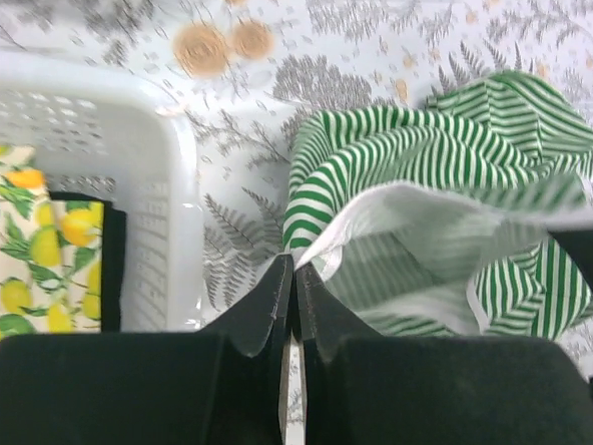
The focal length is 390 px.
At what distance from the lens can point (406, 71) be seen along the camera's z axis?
359 mm

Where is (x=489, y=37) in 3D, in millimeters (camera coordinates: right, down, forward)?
(195, -187, 391)

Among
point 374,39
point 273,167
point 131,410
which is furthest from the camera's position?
point 374,39

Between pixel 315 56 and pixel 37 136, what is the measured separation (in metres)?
0.214

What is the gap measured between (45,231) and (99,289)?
1.80 inches

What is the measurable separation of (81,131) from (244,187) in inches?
5.01

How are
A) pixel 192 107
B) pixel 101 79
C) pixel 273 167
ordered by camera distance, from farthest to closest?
pixel 273 167, pixel 192 107, pixel 101 79

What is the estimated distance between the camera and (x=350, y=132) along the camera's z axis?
12.46 inches

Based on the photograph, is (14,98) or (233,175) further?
(233,175)

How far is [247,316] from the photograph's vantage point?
0.292 ft

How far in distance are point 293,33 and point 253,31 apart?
0.111 ft

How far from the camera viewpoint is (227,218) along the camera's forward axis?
1.022ft

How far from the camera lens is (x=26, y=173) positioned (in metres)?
0.224

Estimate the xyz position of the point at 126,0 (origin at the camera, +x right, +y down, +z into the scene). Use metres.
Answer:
(-0.121, -0.158, 0.276)

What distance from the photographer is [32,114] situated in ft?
0.655

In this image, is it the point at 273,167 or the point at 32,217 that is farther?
the point at 273,167

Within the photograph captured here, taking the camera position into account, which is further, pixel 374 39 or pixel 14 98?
pixel 374 39

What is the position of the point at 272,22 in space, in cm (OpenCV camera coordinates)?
(-1.9, -16.1, 31.3)

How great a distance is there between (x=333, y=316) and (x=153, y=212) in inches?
6.52

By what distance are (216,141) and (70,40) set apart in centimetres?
11.8

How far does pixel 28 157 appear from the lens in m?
0.234

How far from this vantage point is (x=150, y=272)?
9.22 inches

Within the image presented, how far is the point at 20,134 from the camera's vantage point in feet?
0.727
